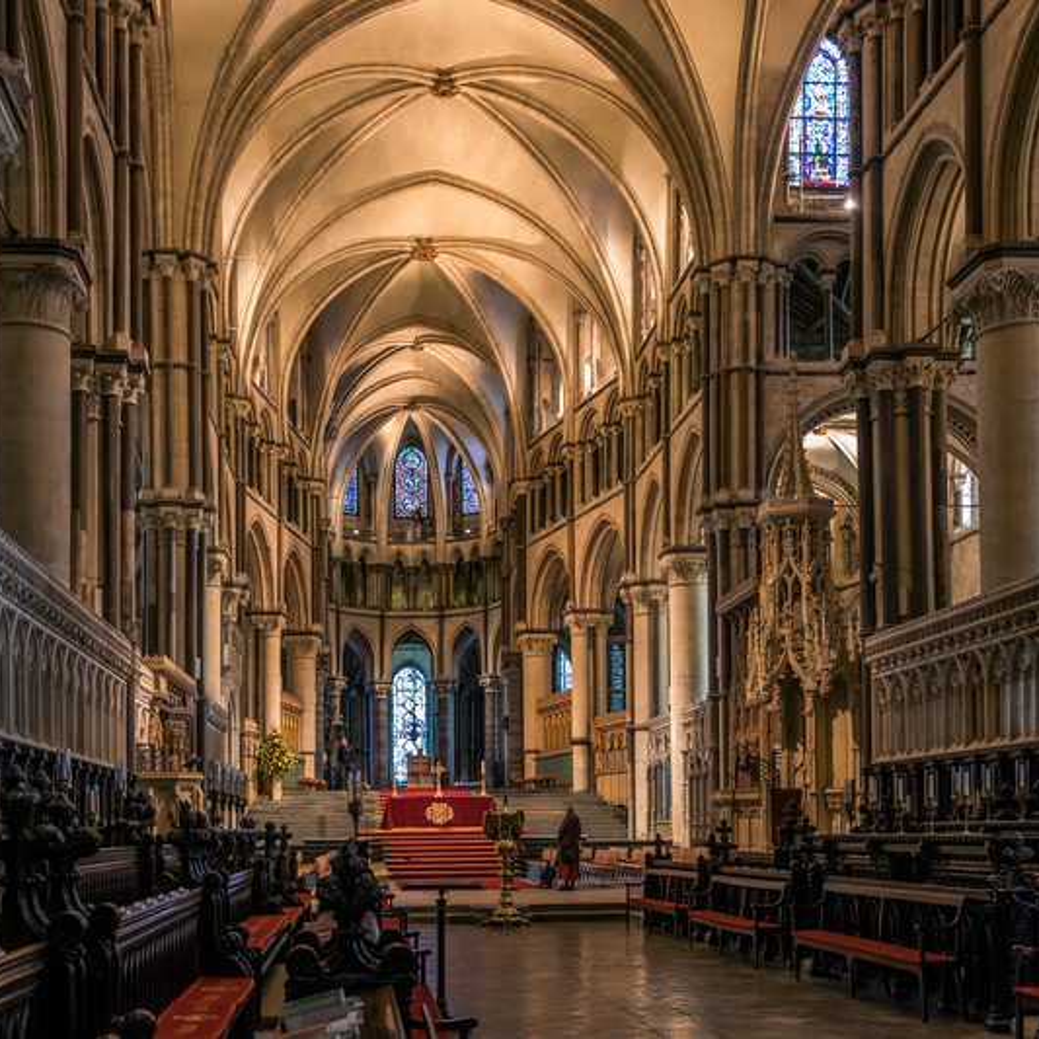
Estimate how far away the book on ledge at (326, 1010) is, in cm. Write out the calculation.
Opposite edges: (281, 1014), (361, 1014)
True span ≈ 18.8 cm
Span in the image = 361 − 281 = 80 px
Focal length ≈ 1630 px
Depth = focal length × true span / span in the image = 1630 × 18.8 / 80 = 383.1 cm
